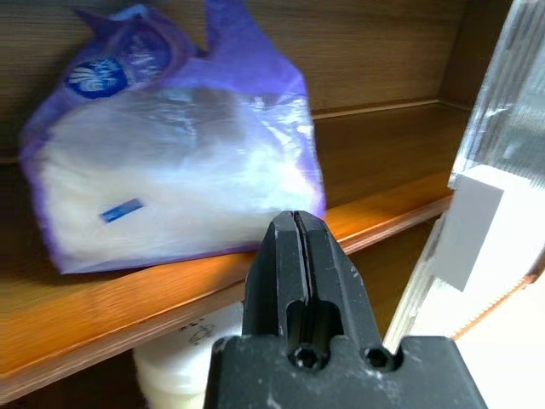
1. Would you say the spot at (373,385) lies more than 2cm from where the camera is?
Yes.
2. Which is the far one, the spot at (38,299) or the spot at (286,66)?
The spot at (286,66).
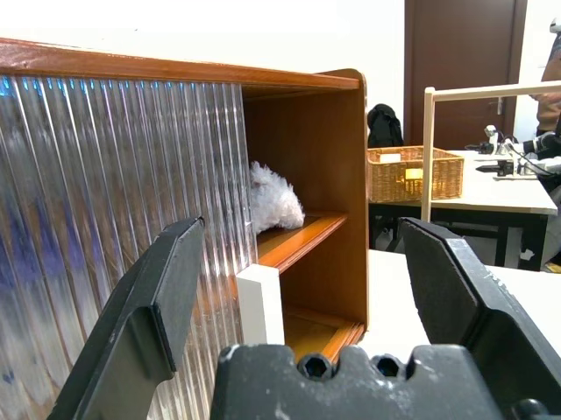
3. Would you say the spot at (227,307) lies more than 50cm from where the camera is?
No.
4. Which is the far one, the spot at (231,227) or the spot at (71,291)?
The spot at (231,227).
